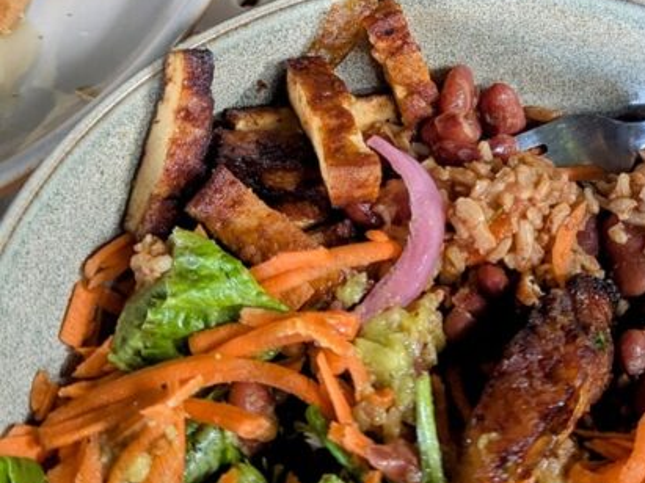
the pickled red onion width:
0.3 in
